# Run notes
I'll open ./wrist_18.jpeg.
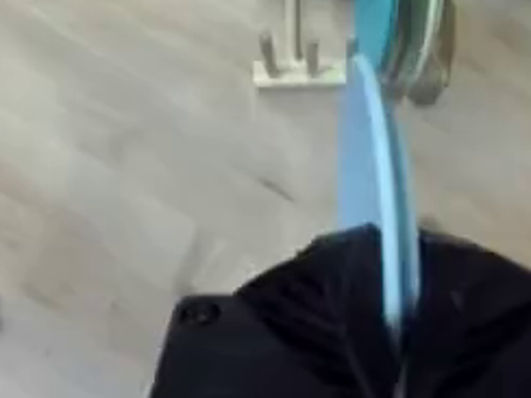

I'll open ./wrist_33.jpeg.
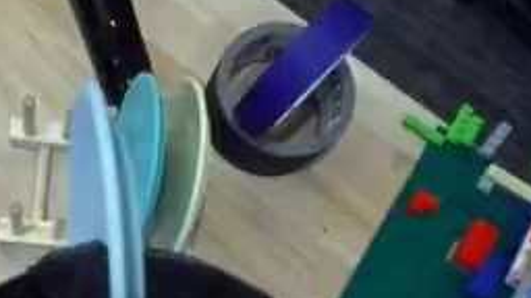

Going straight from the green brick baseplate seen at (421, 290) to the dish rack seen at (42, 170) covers 10.5 inches.
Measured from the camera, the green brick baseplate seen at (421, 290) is 21.1 inches away.
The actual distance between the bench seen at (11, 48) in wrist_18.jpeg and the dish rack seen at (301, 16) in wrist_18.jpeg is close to 7.5 inches.
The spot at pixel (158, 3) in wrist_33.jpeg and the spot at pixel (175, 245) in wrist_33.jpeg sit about 8.6 inches from each other.
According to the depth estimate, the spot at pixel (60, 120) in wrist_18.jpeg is 21.3 inches from the camera.
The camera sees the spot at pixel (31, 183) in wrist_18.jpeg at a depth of 21.1 inches.
